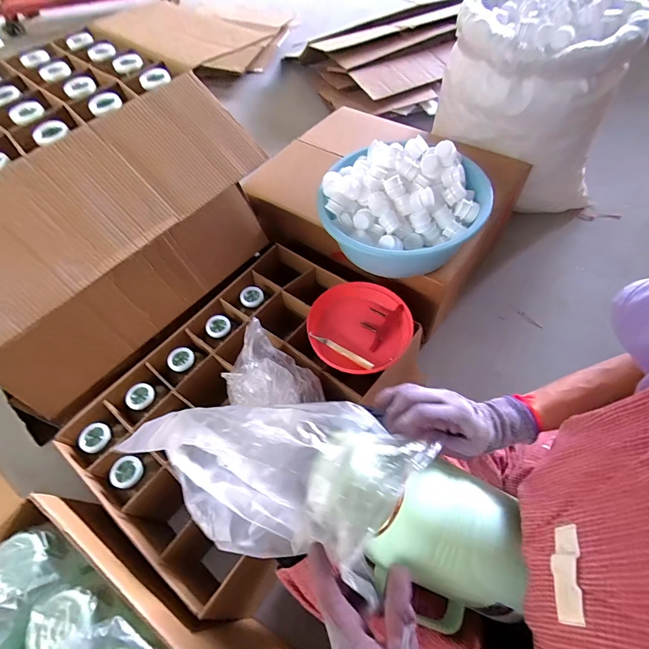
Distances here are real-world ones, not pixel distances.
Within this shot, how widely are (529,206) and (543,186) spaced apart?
0.261 ft

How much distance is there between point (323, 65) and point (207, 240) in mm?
1820

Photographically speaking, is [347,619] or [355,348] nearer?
[347,619]

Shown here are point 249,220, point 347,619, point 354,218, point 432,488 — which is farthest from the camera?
point 249,220

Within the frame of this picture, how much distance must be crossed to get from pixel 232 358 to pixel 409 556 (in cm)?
58.6

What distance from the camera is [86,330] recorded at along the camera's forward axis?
77.4 cm

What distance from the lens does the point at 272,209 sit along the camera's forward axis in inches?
39.59

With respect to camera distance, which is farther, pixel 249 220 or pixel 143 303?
pixel 249 220

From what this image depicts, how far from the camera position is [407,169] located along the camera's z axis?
2.610ft

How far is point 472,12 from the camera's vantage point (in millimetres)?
1253

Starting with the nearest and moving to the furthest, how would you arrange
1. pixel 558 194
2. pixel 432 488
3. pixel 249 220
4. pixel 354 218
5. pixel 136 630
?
1. pixel 432 488
2. pixel 136 630
3. pixel 354 218
4. pixel 249 220
5. pixel 558 194

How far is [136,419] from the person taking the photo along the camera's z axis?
769 mm

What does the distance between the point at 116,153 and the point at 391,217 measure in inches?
21.05

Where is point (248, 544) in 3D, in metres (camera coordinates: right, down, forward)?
(-0.081, 0.233, 0.376)

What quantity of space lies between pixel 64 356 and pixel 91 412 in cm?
13.9

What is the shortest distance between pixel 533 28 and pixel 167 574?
1615 mm

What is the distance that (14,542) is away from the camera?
572 millimetres

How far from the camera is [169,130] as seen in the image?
65.5 centimetres

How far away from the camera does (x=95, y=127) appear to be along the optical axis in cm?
61.8

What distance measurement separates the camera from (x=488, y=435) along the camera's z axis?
14.66 inches

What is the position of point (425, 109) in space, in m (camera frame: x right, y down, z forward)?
(0.557, -1.178, 1.948)

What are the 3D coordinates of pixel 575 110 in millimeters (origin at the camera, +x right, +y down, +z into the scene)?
(708, -601, 999)

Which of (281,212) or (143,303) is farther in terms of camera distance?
(281,212)
